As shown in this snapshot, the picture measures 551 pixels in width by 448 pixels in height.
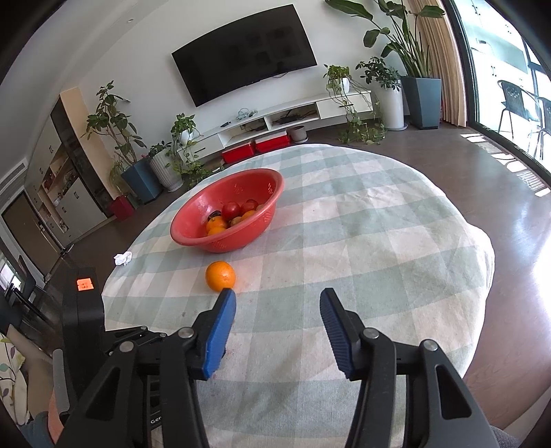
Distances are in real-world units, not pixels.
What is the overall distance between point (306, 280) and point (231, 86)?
226.9 cm

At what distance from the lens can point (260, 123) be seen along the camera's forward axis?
200.6cm

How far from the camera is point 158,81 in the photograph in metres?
1.625

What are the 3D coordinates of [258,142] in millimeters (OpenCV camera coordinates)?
(-181, -997, 2015)

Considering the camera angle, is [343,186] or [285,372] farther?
[343,186]

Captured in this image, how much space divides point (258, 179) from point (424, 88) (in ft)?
6.712

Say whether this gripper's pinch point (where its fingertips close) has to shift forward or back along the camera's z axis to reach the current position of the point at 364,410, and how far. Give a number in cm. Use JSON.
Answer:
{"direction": "back", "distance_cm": 8.8}

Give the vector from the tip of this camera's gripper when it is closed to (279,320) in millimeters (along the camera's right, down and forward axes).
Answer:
(2, 46, 76)

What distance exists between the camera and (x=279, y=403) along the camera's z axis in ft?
0.455

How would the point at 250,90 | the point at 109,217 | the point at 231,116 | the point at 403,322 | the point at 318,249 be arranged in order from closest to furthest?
the point at 403,322
the point at 318,249
the point at 250,90
the point at 231,116
the point at 109,217

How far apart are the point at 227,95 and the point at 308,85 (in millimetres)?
865

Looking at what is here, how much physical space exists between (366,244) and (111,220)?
373.6 centimetres

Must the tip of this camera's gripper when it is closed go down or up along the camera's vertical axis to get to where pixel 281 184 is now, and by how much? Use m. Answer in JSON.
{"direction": "up", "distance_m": 0.115}

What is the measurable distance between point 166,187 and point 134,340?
251.2cm

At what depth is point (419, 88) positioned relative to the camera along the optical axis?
119.9cm

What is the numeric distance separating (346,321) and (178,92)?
103.32 inches

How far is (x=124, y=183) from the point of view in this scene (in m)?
2.329

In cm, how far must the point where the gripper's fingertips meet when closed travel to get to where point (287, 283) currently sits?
11.0

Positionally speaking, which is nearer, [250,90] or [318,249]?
[318,249]

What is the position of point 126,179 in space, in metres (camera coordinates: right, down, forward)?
(-1.908, -0.762, 2.118)

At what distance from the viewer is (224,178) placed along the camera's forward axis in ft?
1.295

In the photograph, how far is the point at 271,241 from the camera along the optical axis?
0.298 metres

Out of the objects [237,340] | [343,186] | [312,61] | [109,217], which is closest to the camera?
[237,340]

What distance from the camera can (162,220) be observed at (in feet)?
1.615

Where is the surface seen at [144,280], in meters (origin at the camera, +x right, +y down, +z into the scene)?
(-0.242, 0.075, 0.331)

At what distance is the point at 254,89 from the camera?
5.898 feet

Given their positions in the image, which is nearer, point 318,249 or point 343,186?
point 318,249
